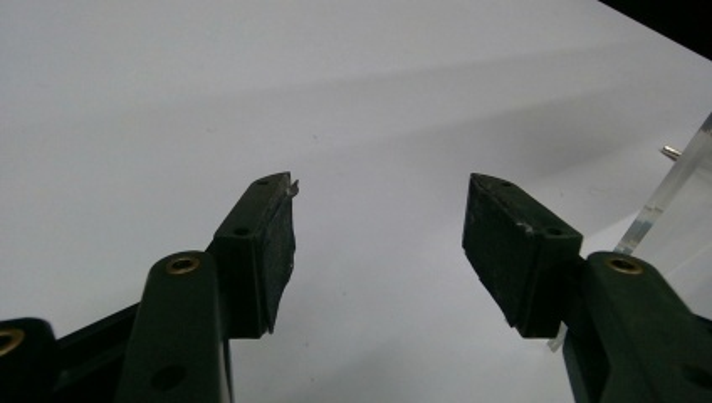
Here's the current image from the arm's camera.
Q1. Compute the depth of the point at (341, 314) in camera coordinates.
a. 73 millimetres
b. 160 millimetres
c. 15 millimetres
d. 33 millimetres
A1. b

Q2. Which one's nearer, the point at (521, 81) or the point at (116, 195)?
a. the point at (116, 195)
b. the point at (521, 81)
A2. a

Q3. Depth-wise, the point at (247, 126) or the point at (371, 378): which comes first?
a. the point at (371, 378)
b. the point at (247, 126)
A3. a

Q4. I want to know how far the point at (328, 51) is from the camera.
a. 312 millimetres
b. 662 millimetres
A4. a

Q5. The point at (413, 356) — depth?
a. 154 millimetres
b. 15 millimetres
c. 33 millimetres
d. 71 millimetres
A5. a

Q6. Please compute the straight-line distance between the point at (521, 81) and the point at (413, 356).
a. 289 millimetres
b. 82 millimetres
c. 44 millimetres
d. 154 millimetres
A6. a

